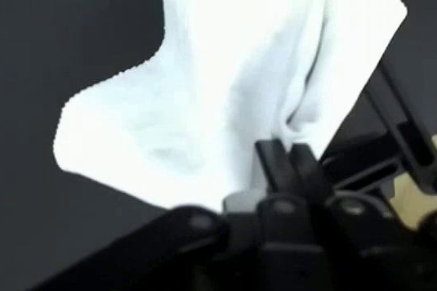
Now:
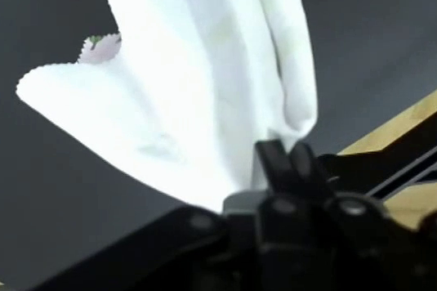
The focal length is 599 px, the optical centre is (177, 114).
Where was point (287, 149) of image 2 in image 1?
on the gripper
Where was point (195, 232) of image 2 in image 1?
on the gripper
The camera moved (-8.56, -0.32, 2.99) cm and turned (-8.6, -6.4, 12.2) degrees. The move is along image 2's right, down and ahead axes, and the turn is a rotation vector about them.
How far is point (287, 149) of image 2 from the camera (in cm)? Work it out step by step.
In image 1: it moves with the camera, so can't triangulate
Depth by eye ≈ 16.2 cm
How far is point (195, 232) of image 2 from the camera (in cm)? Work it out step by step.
In image 1: it moves with the camera, so can't triangulate
Depth by eye ≈ 11.5 cm
